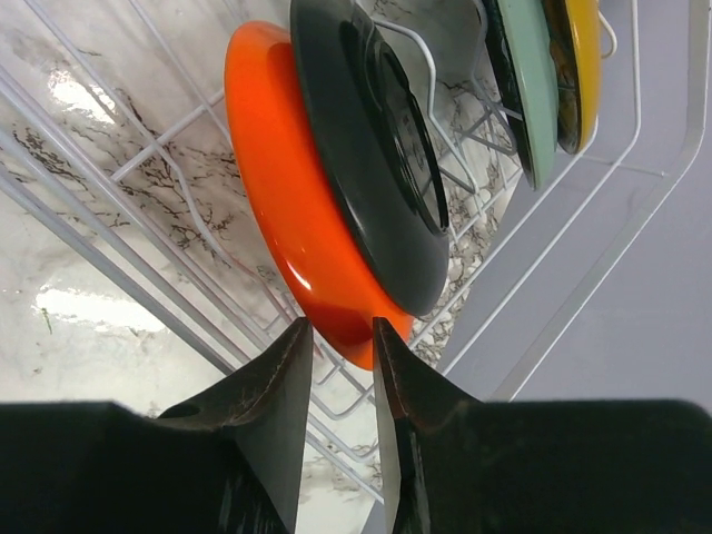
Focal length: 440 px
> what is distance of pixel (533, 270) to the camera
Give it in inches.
It's 15.3 in away.
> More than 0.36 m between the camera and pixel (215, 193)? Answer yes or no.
No
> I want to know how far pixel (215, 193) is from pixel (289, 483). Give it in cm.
Around 16.1 cm, point to point.
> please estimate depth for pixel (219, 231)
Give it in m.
Maybe 0.232 m.
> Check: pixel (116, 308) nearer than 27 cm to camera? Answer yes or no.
Yes
